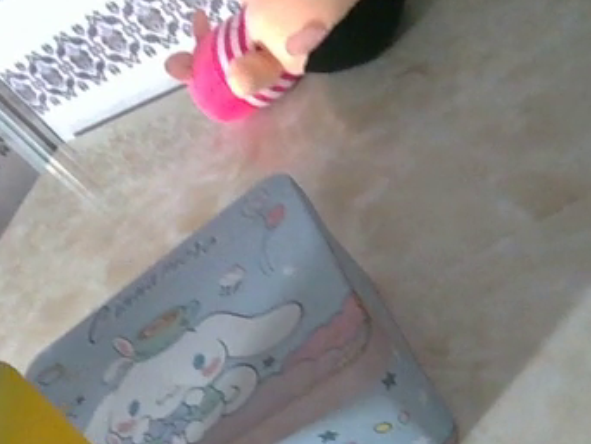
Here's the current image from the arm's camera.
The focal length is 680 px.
Q: What is the distance between the camera and point column 184, row 349?
A: Its depth is about 0.274 m.
Q: How much distance separates the camera from point column 496, row 69?
A: Its depth is about 0.407 m.
Q: What's the distance to point column 439, row 256 from the camera position?
A: 0.336 m from the camera.
Q: How far is point column 37, row 292 from where the picture was taken?
A: 0.582 m or so.
Q: Say the depth of point column 282, row 380.
A: 0.231 m from the camera.
Q: Does point column 507, row 270 appear deeper in the image than point column 156, row 116?
A: no
